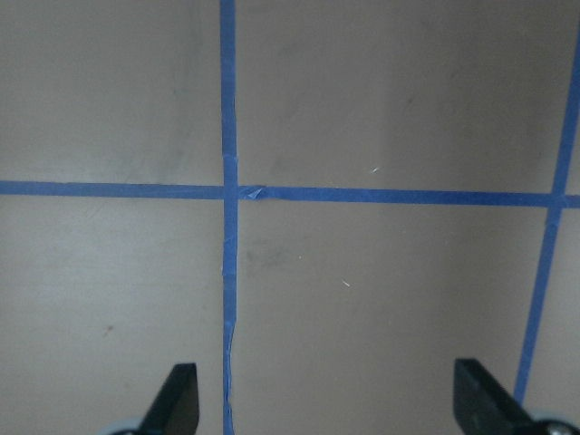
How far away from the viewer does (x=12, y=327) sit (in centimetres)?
32.4

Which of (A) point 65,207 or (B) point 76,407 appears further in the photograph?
(B) point 76,407

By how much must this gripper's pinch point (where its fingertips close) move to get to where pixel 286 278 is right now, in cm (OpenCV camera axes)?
(-1.6, -1.3, 15.7)

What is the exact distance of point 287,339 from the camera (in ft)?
1.083

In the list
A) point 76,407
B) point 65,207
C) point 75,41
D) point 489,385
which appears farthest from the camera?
point 76,407

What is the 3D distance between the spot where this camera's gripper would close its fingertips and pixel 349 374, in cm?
19.4

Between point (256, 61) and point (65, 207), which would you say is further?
point (65, 207)

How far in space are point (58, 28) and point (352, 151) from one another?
0.210 meters

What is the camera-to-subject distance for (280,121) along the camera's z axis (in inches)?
11.38

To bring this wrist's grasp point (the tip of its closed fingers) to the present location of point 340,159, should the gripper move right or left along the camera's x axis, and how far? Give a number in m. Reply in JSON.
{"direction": "right", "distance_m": 0.022}

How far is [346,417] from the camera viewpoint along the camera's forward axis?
0.349m

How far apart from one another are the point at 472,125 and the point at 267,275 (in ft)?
0.592

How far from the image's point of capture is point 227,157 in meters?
0.294

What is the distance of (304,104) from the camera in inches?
11.27

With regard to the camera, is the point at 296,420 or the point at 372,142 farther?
the point at 296,420

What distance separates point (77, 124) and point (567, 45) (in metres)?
0.334

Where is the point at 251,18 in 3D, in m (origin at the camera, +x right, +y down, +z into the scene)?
(-0.026, -0.130, 0.272)

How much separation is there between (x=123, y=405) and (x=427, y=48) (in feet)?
1.165

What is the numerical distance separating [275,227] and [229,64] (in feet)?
0.381

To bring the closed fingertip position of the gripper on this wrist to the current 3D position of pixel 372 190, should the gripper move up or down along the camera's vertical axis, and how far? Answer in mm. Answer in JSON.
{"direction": "up", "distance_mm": 78}

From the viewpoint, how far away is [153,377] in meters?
0.337

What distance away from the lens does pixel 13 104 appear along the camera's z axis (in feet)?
0.929

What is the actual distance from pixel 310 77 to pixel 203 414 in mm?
277

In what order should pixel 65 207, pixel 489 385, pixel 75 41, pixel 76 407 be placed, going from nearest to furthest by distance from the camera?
1. pixel 489 385
2. pixel 75 41
3. pixel 65 207
4. pixel 76 407

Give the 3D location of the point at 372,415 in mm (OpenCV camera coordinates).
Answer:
(67, 163, 348)

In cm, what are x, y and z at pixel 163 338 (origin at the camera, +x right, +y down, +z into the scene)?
(-10.0, 9.3, 32.8)

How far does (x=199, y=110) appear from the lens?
0.286 meters
